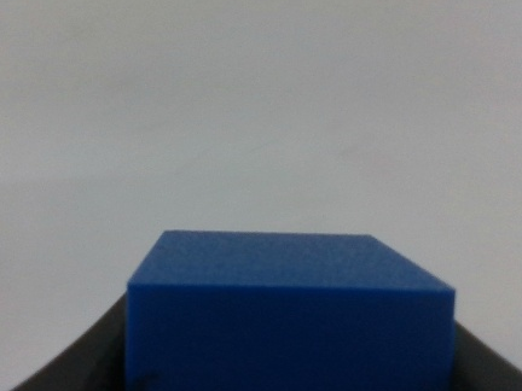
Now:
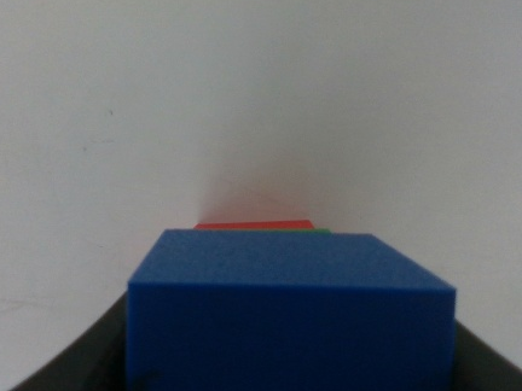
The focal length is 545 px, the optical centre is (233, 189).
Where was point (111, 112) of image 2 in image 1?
out of view
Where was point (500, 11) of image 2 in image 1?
[63, 197]
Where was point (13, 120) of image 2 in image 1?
out of view
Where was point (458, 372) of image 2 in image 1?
on the gripper
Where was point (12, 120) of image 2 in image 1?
out of view
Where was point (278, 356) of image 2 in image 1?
moved
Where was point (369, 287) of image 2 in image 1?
on the gripper
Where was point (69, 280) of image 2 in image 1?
out of view
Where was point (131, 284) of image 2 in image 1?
on the gripper
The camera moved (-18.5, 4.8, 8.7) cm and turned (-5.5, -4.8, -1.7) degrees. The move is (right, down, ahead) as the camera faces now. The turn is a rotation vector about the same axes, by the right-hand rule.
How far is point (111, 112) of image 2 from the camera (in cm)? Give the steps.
Same point in image 1: out of view, so can't triangulate
Depth: about 23.8 cm
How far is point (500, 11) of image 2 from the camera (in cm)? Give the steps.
Same point in image 1: (63, 197)
Lens distortion: small
Without the rotation = (63, 197) rotated by (5.5, 4.8, 1.7) degrees = (112, 141)
Disparity in x = 112 - 500 = -388 px
Pixels from centre = 112 - 233 = -121 px
Depth = (focal length * move right - pixels from centre * move ahead) / disparity = (545 * (-18.5) - (-121) * 8.7) / (-388) = (-10082.5 - (-1052.7)) / (-388) = -9029.8 / (-388) = 23.3 cm
